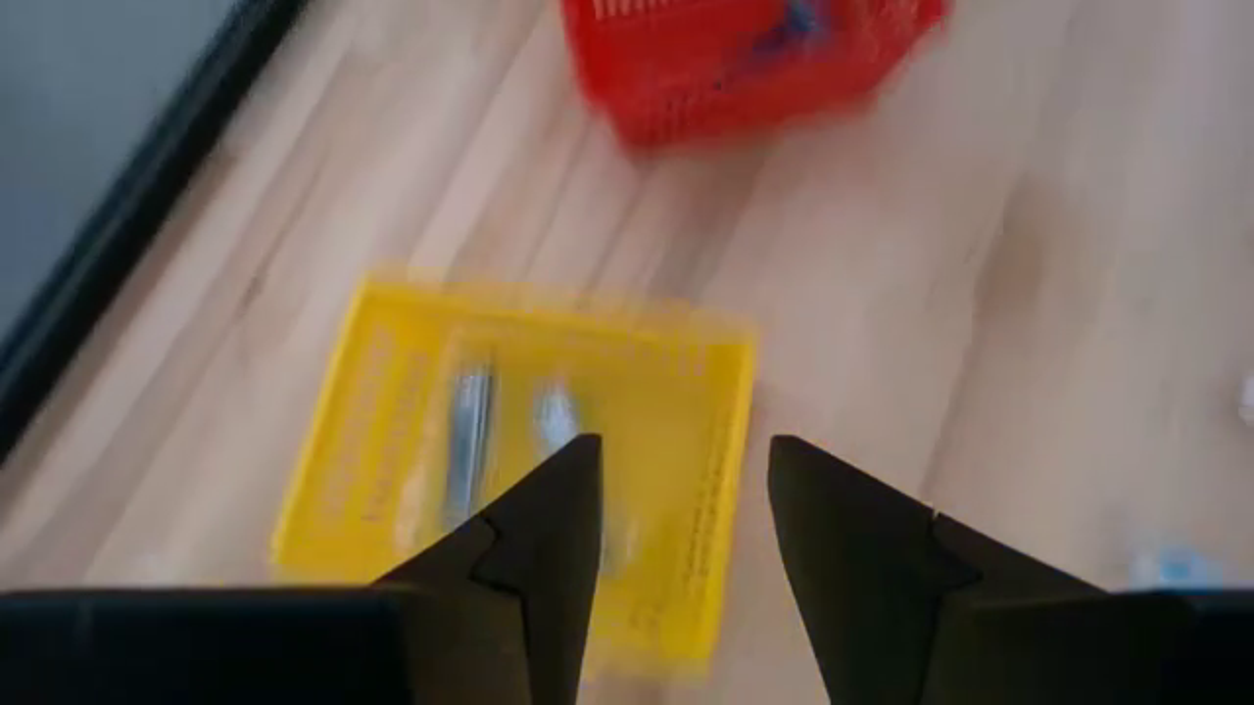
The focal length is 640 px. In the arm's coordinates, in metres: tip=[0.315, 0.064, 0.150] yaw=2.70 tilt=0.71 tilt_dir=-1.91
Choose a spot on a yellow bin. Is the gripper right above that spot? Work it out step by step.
Yellow bin: at (647, 365)
Where the gripper would land: (694, 534)
Error right in the image ≈ -0.016 m
Error up in the image ≈ 0.065 m
Image right, in the arm's axes = (cos(yaw), sin(yaw)) = (cos(2.70), sin(2.70)) = (-0.904, 0.427)
Image up, in the arm's axes = (-sin(yaw), cos(yaw)) = (-0.427, -0.904)
Move = error right × image right + error up × image up = -0.016 × (-0.904, 0.427) + 0.065 × (-0.427, -0.904) = (-0.013, -0.066) m
New position = tip + move = (0.315, 0.064) + (-0.013, -0.066) = (0.302, -0.002) m
Distance to move = √((-0.013)² + (-0.066)²) = 0.067 m
Lined up (within 0.02 m)? 0.067 ≥ 0.02, so no
